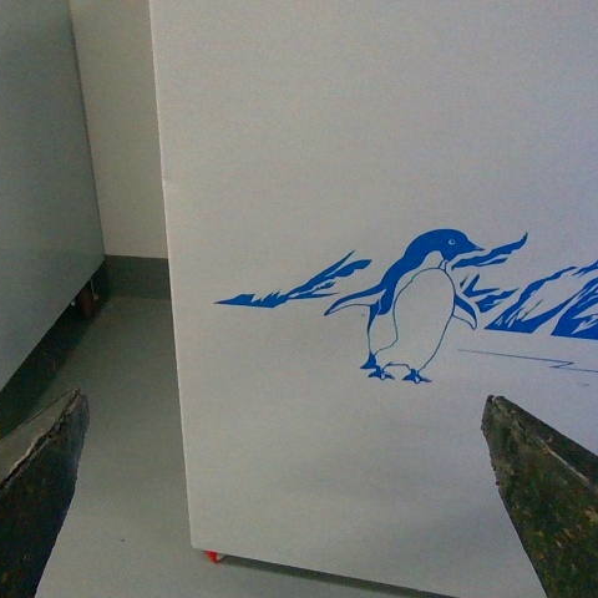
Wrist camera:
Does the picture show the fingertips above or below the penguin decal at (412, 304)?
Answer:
The fingertips appear below the penguin decal at (412, 304) in the picture.
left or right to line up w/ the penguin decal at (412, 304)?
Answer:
Right, I think.
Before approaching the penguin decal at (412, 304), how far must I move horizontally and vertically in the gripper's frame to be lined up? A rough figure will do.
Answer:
It's 12 cm right and 11 cm down in the gripper's frame.
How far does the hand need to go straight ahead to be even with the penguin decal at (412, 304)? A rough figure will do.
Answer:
Approx. 23 cm.
